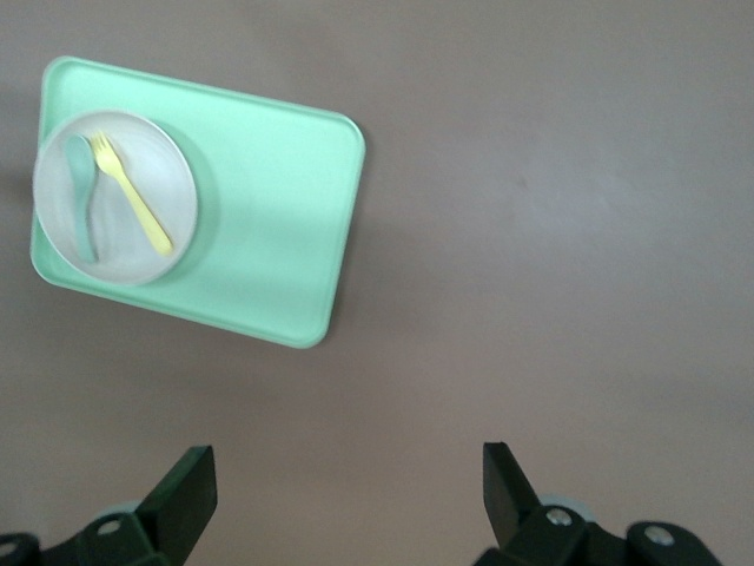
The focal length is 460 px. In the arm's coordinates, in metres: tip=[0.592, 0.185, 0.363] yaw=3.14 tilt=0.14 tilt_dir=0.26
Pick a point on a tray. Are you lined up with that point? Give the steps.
Tray: pixel (276, 165)
Going straight down, the gripper lands at: (411, 288)
Error right in the image ≈ -0.150 m
Error up in the image ≈ 0.140 m
Image right, in the arm's axes = (cos(yaw), sin(yaw)) = (cos(3.14), sin(3.14)) = (-1.000, 0.002)
Image up, in the arm's axes = (-sin(yaw), cos(yaw)) = (-0.002, -1.000)
Move = error right × image right + error up × image up = -0.150 × (-1.000, 0.002) + 0.140 × (-0.002, -1.000) = (0.150, -0.140) m
Goal = tip + move = (0.592, 0.185) + (0.150, -0.140) = (0.742, 0.045) m
Distance to move = √(0.150² + (-0.140)²) = 0.205 m
Lined up (within 0.02 m)? 0.205 ≥ 0.02, so no
